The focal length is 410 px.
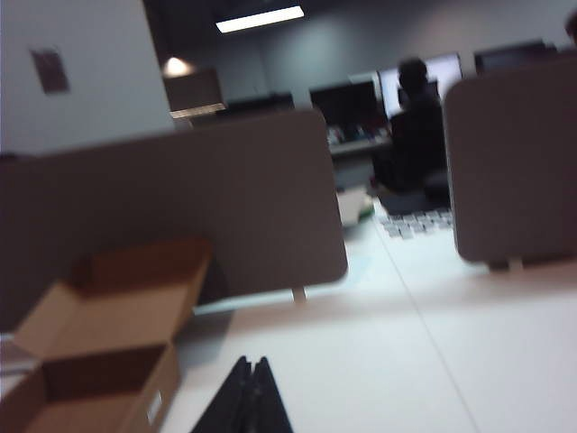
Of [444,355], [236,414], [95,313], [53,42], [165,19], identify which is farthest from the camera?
[165,19]

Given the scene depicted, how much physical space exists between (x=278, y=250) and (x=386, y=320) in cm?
23.2

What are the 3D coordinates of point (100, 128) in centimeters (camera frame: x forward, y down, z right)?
(259.6, -54.6, -121.7)

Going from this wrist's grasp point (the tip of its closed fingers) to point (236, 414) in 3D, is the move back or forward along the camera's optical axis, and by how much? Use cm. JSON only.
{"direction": "back", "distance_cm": 1.8}

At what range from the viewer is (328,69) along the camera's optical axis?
4.983 metres

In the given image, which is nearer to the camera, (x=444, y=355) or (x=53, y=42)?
(x=444, y=355)

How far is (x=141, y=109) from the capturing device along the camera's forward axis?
267.9 cm

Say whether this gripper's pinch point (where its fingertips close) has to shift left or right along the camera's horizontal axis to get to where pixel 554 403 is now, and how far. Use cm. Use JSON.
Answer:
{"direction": "right", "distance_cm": 29.1}

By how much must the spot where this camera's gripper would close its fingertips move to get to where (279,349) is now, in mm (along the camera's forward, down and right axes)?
(542, 172, -12)

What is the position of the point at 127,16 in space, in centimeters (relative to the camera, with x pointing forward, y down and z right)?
(254.9, -122.8, -102.8)

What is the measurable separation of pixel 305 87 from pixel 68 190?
4600mm

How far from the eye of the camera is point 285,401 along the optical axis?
52.2cm

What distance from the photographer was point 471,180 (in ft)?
2.445

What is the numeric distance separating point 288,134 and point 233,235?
0.699 ft

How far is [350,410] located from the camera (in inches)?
19.18

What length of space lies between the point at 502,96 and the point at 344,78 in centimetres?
455.4

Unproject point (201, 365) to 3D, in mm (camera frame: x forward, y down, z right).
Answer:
(632, 231, -142)

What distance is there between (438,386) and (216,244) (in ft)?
1.465

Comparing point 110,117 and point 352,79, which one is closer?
point 110,117

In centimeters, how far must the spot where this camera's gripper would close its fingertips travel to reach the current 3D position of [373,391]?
46.6

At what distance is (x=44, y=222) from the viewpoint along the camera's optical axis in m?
0.771

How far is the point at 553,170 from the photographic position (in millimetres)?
717

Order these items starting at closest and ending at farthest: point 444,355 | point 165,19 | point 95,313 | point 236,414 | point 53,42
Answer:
point 236,414
point 444,355
point 95,313
point 53,42
point 165,19

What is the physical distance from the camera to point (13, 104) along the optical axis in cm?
237.1

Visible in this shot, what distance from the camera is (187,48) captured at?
4.922 meters

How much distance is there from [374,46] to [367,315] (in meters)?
4.761

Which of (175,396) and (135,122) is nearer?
(175,396)
